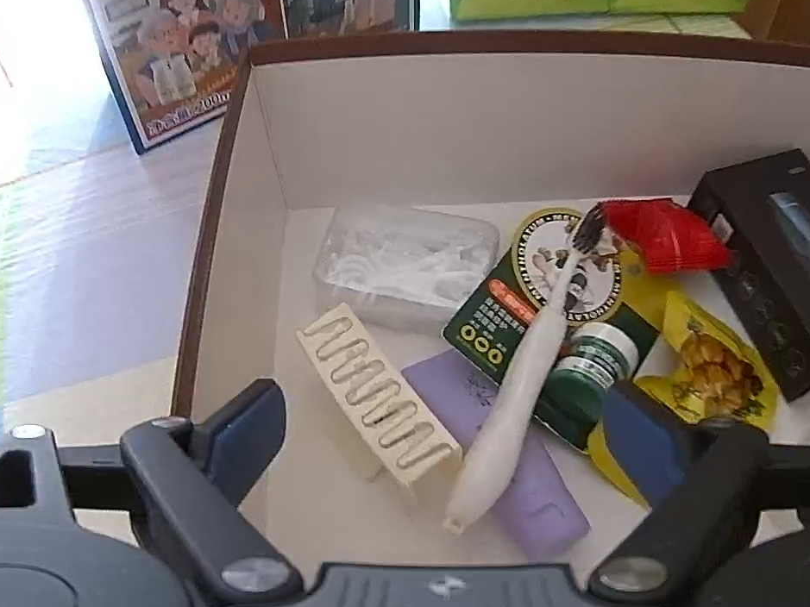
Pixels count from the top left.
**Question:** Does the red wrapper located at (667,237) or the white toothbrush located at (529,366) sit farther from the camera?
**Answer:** the red wrapper

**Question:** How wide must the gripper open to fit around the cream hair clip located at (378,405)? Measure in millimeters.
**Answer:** approximately 29 mm

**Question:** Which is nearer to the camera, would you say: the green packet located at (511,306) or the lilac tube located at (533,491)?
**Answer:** the lilac tube

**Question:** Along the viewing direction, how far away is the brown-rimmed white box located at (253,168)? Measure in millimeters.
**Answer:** approximately 278 mm

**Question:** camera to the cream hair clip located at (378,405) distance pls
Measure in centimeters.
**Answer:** approximately 25.0 cm

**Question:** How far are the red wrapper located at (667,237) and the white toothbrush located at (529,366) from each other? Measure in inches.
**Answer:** approximately 4.3 in

